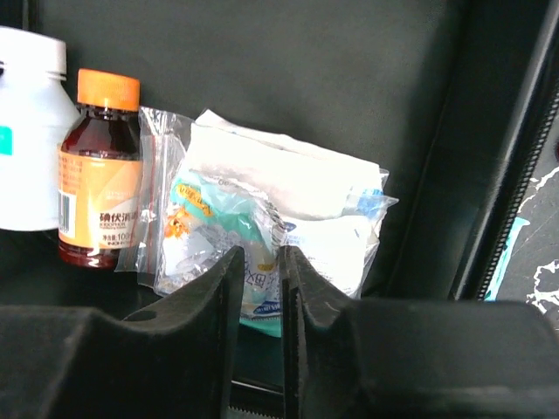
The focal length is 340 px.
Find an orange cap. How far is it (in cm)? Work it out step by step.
Pixel: (101, 89)
Edge pixels: (105, 107), (111, 73)
Apparent size = sqrt((111 - 105)^2 + (107 - 73)^2) = 35 px
True size ≈ 1.6 cm
Distance = focal length * true size / apparent size = 340 * 1.6 / 35 = 15.5 cm
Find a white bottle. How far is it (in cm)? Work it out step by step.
Pixel: (39, 113)
Edge pixels: (39, 35), (39, 230)
Apparent size = 230 - 35 = 195 px
True size ≈ 9.8 cm
Distance = focal length * true size / apparent size = 340 * 9.8 / 195 = 17.1 cm
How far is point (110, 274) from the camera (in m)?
0.200
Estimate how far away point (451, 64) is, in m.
0.172
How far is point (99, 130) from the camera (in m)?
0.168
